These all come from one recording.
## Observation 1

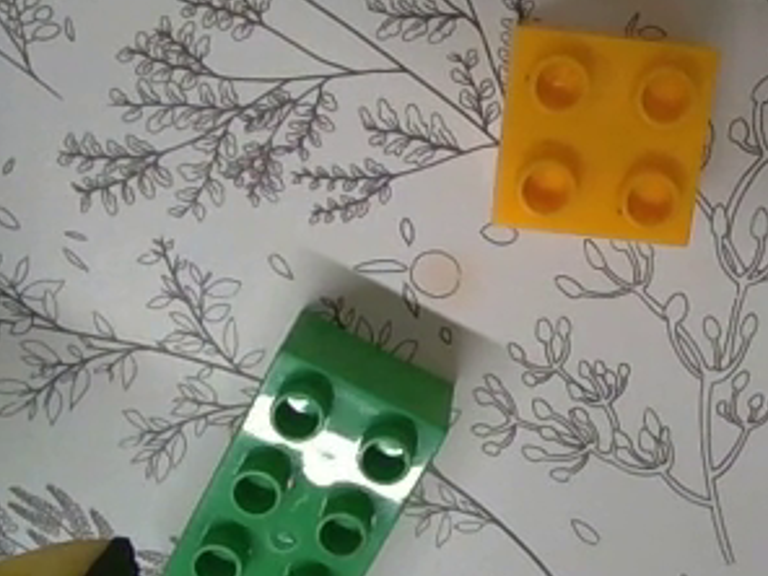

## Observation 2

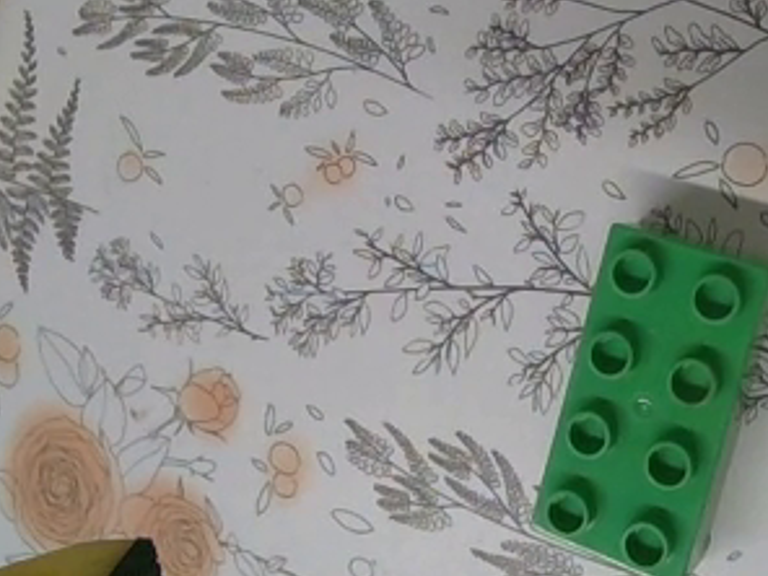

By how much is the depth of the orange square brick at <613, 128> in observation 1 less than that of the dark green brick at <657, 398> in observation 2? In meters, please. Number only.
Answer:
0.034
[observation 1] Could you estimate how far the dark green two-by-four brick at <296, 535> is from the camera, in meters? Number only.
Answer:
0.174
